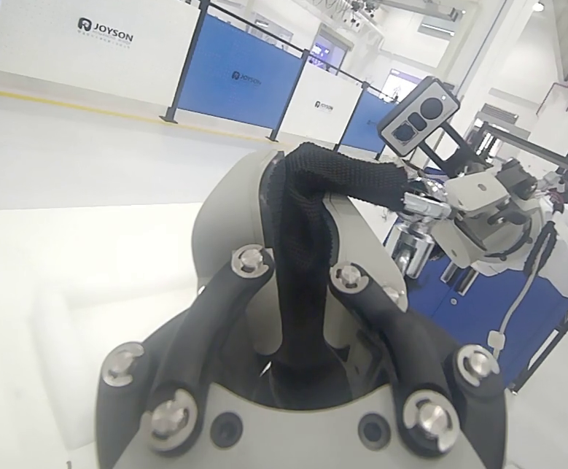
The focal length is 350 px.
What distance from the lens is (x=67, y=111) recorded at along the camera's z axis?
8.765 feet

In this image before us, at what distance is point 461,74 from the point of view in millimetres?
5526

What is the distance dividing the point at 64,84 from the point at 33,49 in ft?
1.47

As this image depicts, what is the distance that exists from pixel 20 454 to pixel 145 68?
3318 mm

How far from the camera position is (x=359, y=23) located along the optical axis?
679.8 centimetres

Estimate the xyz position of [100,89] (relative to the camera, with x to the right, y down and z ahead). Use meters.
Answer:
(-1.579, -1.233, 2.898)

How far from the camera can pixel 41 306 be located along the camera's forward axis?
0.36m

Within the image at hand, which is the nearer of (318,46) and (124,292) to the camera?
(124,292)

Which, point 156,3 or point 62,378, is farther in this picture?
point 156,3

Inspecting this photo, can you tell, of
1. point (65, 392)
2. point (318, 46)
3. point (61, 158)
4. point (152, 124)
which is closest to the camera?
point (65, 392)

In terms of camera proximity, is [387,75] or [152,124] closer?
[152,124]

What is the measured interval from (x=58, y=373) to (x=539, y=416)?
2.41 m

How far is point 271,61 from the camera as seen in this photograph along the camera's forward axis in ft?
11.84

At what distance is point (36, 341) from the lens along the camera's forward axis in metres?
0.37

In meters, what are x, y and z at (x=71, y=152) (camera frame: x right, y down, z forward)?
(-1.301, -0.496, 2.127)

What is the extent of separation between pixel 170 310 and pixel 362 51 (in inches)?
318.96

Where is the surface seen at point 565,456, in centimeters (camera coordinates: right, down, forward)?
(141.9, 113.3, 172.4)

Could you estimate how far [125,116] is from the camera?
10.136ft

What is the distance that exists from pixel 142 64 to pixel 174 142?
2.463 ft

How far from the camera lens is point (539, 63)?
22.047 ft

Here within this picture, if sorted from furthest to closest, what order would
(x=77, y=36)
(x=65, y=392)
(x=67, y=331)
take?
1. (x=77, y=36)
2. (x=67, y=331)
3. (x=65, y=392)

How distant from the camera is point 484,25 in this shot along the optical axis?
5132 mm

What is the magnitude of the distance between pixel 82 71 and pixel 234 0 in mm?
5674
